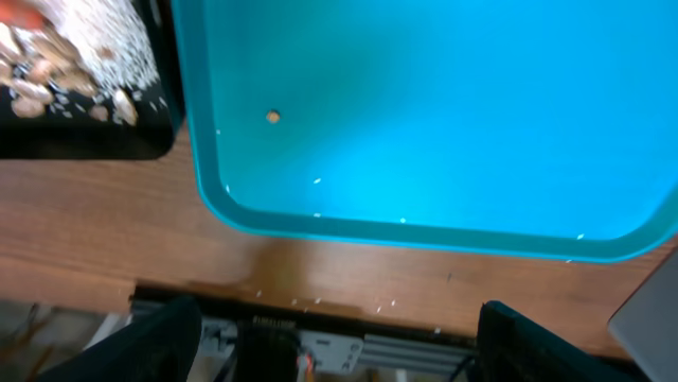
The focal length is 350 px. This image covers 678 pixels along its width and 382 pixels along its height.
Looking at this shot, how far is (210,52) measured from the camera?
231mm

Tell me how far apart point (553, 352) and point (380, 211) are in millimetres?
241

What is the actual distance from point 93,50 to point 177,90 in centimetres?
5.7

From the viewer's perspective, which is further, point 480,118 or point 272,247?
point 272,247

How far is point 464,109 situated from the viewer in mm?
253

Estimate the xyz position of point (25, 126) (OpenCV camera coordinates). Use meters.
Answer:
(-0.240, -0.050, 0.261)

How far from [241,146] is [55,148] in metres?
0.140

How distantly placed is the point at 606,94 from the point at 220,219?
1.020 ft

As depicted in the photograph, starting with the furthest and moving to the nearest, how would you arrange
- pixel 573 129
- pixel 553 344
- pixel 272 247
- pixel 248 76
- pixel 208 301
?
1. pixel 208 301
2. pixel 272 247
3. pixel 573 129
4. pixel 248 76
5. pixel 553 344

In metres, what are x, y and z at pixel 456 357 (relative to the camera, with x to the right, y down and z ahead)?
(0.139, 0.198, 0.410)

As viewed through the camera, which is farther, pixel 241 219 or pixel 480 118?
pixel 241 219

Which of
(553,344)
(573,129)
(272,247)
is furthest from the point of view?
(272,247)

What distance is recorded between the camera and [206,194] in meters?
0.276

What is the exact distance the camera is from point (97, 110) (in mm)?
252

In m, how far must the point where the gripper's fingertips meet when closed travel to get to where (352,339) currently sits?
0.303

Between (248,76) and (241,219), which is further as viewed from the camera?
(241,219)

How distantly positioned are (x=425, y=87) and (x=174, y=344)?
22.1 cm

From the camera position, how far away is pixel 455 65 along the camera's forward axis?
0.235 metres

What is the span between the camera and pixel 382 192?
11.57 inches

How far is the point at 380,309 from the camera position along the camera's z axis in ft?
1.254

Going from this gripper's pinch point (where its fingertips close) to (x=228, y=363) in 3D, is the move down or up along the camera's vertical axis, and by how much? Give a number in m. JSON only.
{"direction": "down", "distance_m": 0.132}

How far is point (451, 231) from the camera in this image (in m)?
0.314

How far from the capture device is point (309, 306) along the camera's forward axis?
37.9 centimetres

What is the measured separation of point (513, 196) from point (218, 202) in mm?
251

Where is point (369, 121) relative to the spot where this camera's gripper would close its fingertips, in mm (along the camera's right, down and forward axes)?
(23, -86, 163)

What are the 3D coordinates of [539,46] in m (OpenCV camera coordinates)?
(0.134, -0.097, 0.228)

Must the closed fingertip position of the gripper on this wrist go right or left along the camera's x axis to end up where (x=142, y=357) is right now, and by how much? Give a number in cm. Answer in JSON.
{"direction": "left", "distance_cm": 3.9}
